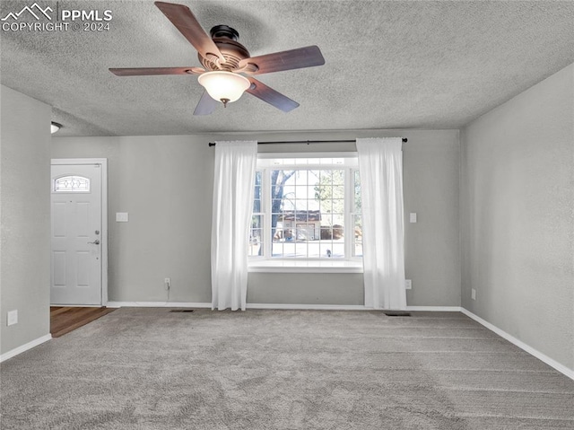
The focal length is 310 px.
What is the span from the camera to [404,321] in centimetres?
363

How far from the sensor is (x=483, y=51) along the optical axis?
2.14 m

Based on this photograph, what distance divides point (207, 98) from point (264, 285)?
107 inches

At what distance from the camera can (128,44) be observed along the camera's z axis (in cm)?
205

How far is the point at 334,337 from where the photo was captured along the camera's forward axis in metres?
3.18

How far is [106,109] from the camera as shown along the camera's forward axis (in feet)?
10.8

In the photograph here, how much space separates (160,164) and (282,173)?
67.6 inches

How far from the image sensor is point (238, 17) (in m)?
1.75

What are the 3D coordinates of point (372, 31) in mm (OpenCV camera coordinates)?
(526, -1123, 1912)

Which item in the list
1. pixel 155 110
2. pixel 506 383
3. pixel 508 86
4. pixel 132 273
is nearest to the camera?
pixel 506 383

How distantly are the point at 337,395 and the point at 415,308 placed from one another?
7.82ft

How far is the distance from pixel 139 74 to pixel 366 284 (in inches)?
132

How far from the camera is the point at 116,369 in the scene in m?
2.49

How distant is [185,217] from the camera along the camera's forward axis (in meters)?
4.30

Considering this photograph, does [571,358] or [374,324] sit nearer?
[571,358]

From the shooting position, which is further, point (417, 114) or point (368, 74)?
point (417, 114)

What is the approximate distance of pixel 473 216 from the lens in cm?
377

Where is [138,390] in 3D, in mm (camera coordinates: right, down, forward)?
(-1046, 1233, 2195)

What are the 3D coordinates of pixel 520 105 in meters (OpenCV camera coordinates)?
(2.17, -1.02, 2.90)

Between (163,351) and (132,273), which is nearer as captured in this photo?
(163,351)

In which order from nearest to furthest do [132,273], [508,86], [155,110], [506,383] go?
1. [506,383]
2. [508,86]
3. [155,110]
4. [132,273]

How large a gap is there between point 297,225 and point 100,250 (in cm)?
277

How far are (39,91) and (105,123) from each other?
97 centimetres
